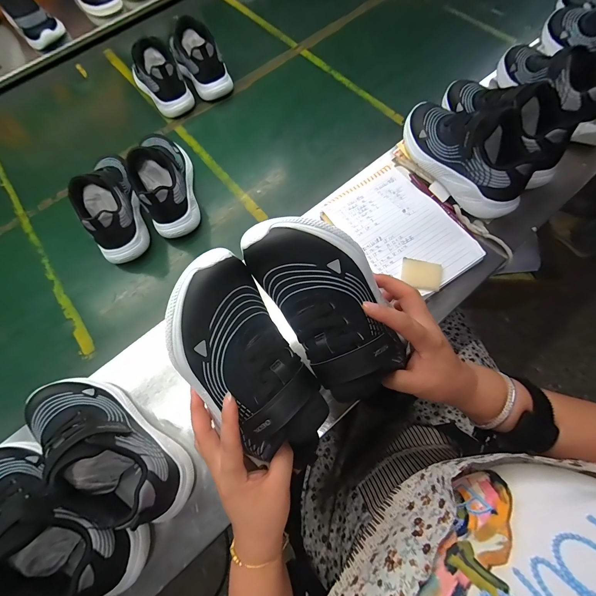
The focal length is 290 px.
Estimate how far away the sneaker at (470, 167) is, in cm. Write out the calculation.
Opposite edges: (413, 160), (538, 160)
Actual span across the line of sight ≈ 18.4 cm
Span in pixels = 538 - 413 = 125 px
Distance = focal length * actual span / span in pixels = 290 * 18.4 / 125 = 42.7 cm
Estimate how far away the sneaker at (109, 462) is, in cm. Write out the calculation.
Opposite edges: (32, 392), (169, 520)
Actual span across the line of sight ≈ 20.9 cm
Span in pixels = sqrt((169 - 32)^2 + (520 - 392)^2) = 187 px
Distance = focal length * actual span / span in pixels = 290 * 20.9 / 187 = 32.4 cm
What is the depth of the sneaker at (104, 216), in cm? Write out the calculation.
Opposite edges: (96, 163), (134, 260)
Actual span across the line of sight ≈ 17.6 cm
Span in pixels = sqrt((134 - 96)^2 + (260 - 163)^2) = 104 px
Distance = focal length * actual span / span in pixels = 290 * 17.6 / 104 = 49.1 cm
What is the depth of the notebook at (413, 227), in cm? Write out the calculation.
Opposite edges: (355, 186), (451, 281)
Actual span across the line of sight ≈ 20.7 cm
Span in pixels = sqrt((451 - 355)^2 + (281 - 186)^2) = 135 px
Distance = focal length * actual span / span in pixels = 290 * 20.7 / 135 = 44.5 cm
